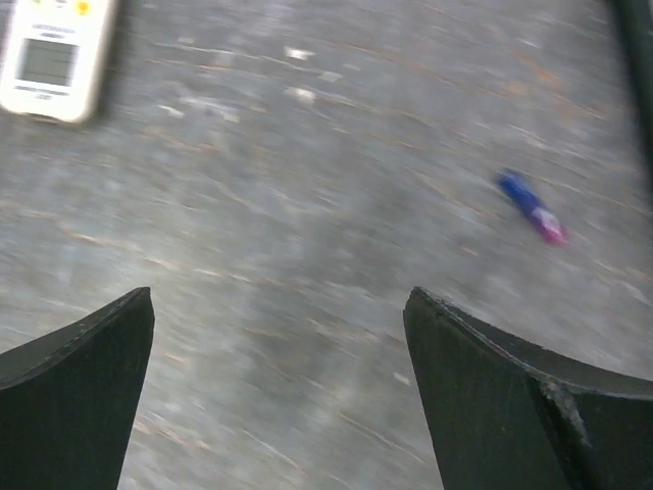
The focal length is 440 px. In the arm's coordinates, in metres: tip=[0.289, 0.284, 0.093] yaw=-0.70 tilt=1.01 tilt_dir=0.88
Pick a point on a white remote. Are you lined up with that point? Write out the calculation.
White remote: pixel (58, 30)
Spot straight below the gripper: (284, 298)
Offset right in the picture ≈ -0.116 m
Offset up in the picture ≈ 0.139 m
Picture right, in the arm's axes = (cos(yaw), sin(yaw)) = (cos(-0.70), sin(-0.70)) = (0.765, -0.644)
Picture up, in the arm's axes = (-sin(yaw), cos(yaw)) = (0.644, 0.765)
Move = offset right × picture right + offset up × picture up = -0.116 × (0.765, -0.644) + 0.139 × (0.644, 0.765) = (0.001, 0.181) m
Target = tip + move = (0.289, 0.284) + (0.001, 0.181) = (0.290, 0.465) m
Distance to move = √(0.001² + 0.181²) = 0.181 m
Lined up (within 0.02 m)? 0.181 ≥ 0.02, so no
